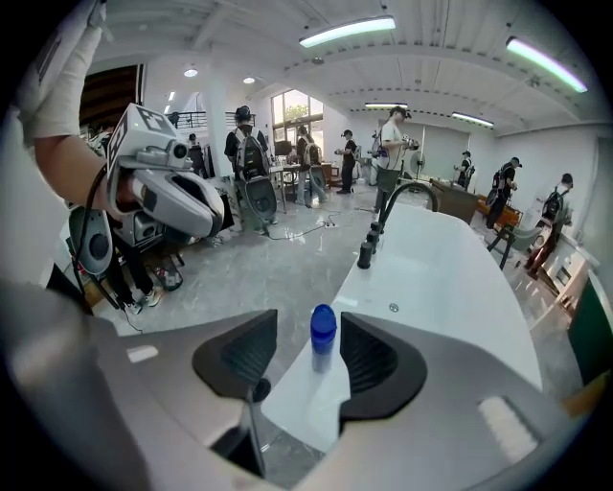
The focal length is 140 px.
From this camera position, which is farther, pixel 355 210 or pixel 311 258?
pixel 355 210

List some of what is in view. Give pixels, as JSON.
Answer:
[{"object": "bottle", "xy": [324, 339]}, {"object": "bathtub", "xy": [450, 279]}]

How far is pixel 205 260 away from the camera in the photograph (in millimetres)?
1455

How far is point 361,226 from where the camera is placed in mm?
2069

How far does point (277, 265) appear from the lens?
1.393 metres

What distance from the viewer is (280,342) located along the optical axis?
77.6cm

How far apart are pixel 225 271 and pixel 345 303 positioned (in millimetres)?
1329

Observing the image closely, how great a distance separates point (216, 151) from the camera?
167.8 centimetres

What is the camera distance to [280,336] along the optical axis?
32.06 inches

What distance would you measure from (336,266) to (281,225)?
1.146 m

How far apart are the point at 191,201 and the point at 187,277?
1.646m

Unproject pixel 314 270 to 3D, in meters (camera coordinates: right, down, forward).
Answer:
(0.049, 0.260, 1.318)

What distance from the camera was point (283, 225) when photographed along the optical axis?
2.143 meters

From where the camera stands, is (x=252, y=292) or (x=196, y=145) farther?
(x=196, y=145)

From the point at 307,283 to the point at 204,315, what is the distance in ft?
2.859

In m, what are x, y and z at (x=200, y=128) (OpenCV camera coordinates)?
(-5.594, -5.862, 5.212)

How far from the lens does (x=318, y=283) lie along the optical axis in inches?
46.88
